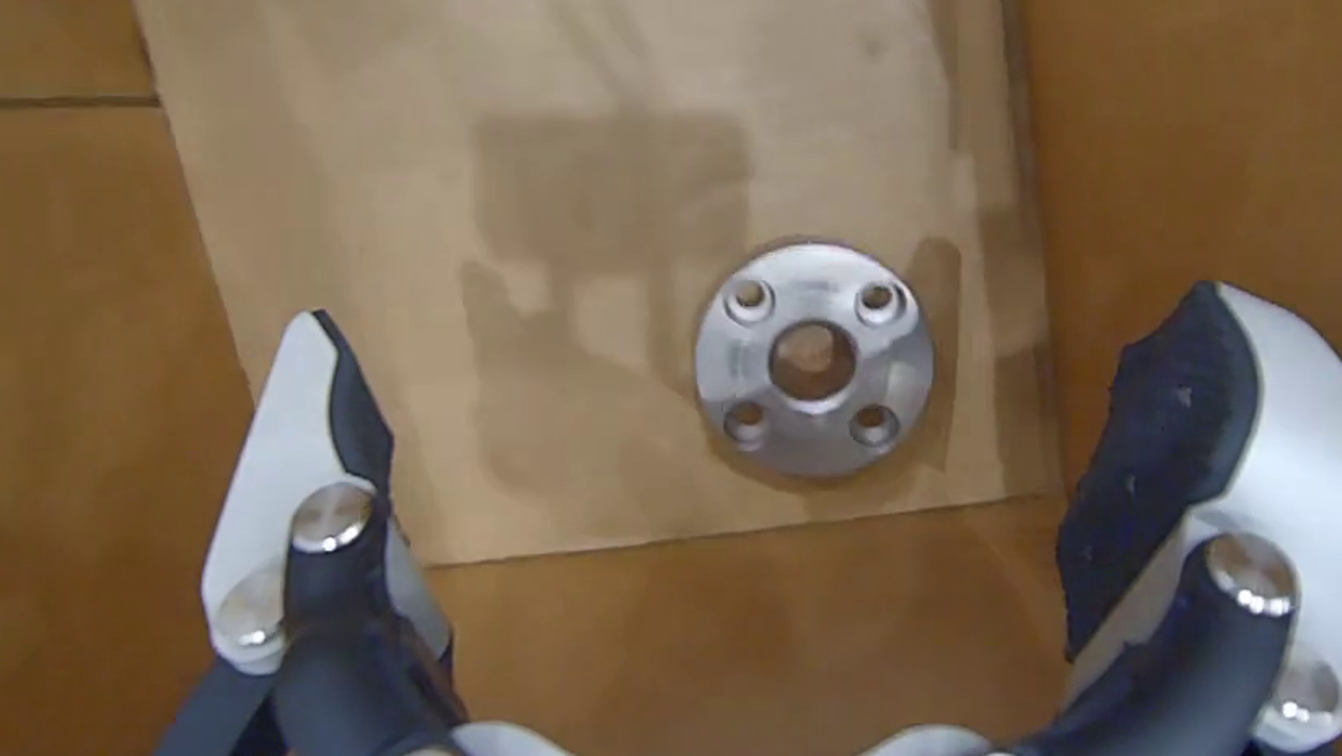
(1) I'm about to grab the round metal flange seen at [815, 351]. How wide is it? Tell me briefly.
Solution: Best guess: 5.6 centimeters.
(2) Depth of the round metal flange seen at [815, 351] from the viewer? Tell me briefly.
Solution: 19.7 centimeters from the camera.
